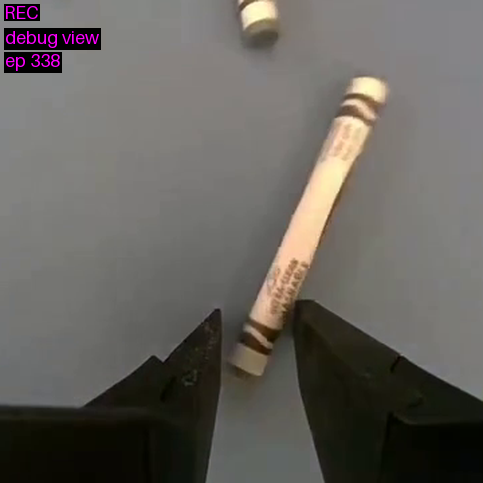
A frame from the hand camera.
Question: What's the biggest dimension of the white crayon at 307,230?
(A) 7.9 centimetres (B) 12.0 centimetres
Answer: A

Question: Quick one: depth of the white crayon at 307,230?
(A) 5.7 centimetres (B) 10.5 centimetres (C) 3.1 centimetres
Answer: B

